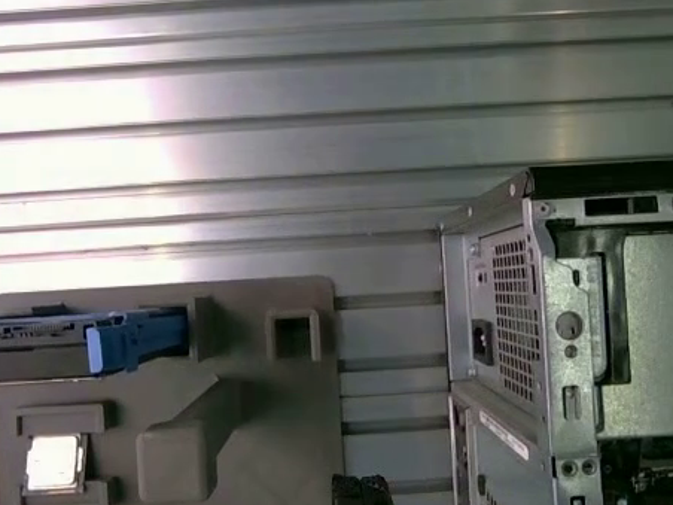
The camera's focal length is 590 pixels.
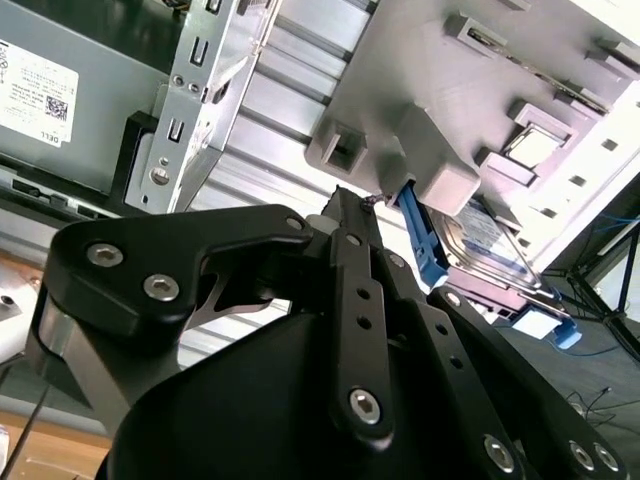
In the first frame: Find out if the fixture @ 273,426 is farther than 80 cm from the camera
no
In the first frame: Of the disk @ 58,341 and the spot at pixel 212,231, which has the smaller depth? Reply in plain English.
In the comparison between the disk @ 58,341 and the spot at pixel 212,231, the closer to the camera is the disk @ 58,341.
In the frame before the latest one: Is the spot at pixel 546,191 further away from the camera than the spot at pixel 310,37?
no
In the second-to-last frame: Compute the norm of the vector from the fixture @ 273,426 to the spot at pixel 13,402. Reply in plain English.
The 3D distance between the fixture @ 273,426 and the spot at pixel 13,402 comes to 16.2 cm.
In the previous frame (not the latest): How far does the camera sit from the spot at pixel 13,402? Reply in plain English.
Looking through the camera, the spot at pixel 13,402 is about 35.8 cm away.
